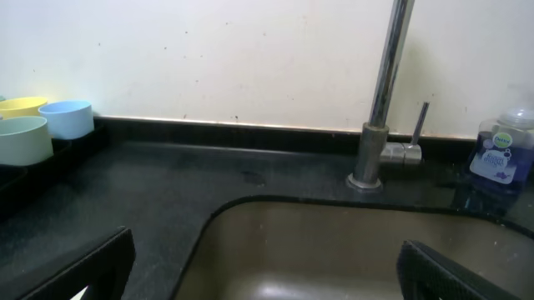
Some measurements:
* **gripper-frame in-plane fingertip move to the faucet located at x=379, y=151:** 16.3 centimetres right, 11.8 centimetres down
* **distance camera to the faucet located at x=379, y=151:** 40.7 centimetres
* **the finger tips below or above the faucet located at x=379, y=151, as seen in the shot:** below
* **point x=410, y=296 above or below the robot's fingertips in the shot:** below
